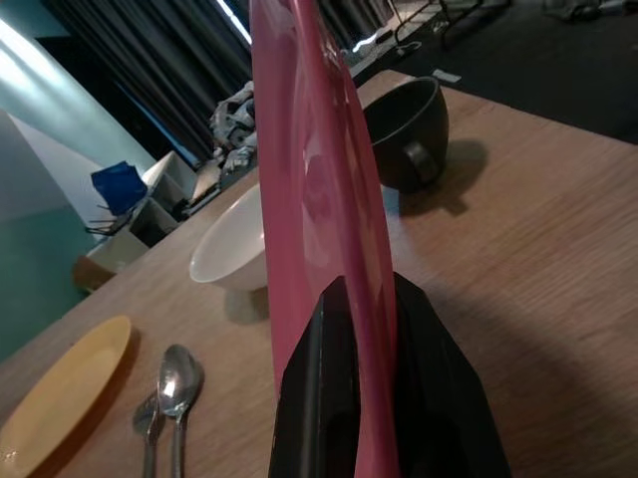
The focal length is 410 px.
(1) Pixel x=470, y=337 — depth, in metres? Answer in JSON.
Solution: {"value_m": 0.199}
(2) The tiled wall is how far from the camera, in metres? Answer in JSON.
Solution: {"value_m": null}
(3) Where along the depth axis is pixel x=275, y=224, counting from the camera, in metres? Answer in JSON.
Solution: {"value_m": 0.212}
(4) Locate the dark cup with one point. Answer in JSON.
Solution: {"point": [409, 129]}
